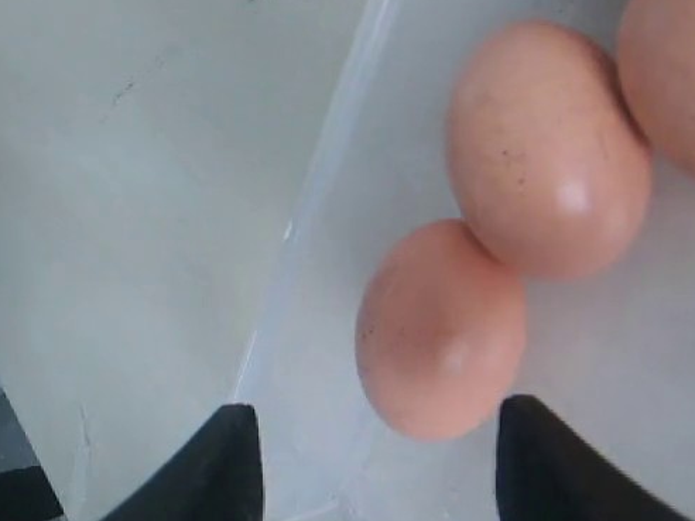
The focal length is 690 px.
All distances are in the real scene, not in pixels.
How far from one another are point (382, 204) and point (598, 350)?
0.088 m

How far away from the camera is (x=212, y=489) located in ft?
0.296

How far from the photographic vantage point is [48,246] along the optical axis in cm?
45.4

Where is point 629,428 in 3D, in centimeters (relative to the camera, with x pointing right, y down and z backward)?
(7.0, 4.2, -17.1)

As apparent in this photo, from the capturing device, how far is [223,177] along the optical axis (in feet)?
0.995

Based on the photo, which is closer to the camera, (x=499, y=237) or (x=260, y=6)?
(x=499, y=237)

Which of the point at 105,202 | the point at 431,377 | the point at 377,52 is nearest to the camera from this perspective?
the point at 431,377

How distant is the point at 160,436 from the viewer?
35.3 centimetres

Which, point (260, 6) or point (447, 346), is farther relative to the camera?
point (260, 6)

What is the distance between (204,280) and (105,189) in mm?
111

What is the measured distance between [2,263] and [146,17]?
0.261 metres

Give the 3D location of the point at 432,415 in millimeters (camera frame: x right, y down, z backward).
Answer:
(20, 37, -164)

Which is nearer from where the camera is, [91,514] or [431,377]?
[431,377]

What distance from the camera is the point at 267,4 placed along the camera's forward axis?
0.915ft

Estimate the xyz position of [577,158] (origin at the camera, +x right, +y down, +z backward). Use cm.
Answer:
(4.5, -2.0, -13.5)

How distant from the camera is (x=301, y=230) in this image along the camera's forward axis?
0.870 ft

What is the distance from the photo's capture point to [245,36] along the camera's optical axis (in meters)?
0.290

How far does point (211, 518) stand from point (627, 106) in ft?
0.340

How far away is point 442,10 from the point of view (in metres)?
0.213

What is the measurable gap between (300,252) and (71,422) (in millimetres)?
251

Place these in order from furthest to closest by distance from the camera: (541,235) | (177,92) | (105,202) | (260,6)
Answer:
(105,202)
(177,92)
(260,6)
(541,235)

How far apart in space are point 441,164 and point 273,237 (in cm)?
9.0

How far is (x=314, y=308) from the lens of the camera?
0.261 metres
